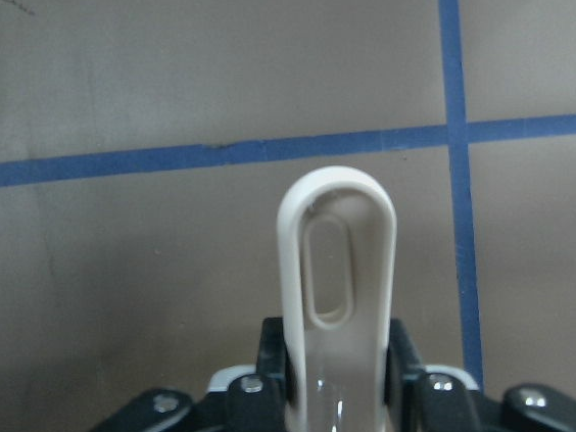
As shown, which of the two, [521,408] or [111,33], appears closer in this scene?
[521,408]

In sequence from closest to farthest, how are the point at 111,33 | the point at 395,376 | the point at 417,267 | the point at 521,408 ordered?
the point at 521,408, the point at 395,376, the point at 111,33, the point at 417,267

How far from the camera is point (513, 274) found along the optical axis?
231 mm

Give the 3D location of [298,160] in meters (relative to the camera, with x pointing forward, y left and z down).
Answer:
(0.217, -0.005, -0.025)

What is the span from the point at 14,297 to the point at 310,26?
17.5cm

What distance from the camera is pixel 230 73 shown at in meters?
0.21

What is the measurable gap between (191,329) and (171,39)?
0.13 m

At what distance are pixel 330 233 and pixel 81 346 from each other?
0.12 m

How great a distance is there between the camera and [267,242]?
0.714 feet

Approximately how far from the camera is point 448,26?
22.0 centimetres

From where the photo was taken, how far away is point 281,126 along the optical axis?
0.21 m

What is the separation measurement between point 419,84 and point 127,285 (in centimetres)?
16.1

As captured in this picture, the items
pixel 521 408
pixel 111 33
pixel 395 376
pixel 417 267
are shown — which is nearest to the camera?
pixel 521 408

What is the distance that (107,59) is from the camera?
0.21 metres

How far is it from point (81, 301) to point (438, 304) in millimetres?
164

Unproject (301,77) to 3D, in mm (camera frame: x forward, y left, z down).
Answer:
(215, -6, -62)

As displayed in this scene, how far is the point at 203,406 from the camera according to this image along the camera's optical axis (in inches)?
4.37

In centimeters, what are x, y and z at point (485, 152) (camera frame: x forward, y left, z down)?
(22.6, -9.4, -3.0)

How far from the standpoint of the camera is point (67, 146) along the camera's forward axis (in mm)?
206

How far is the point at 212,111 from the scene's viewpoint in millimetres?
212

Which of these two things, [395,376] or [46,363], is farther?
[46,363]

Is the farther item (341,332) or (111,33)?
(111,33)

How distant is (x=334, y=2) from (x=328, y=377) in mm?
160
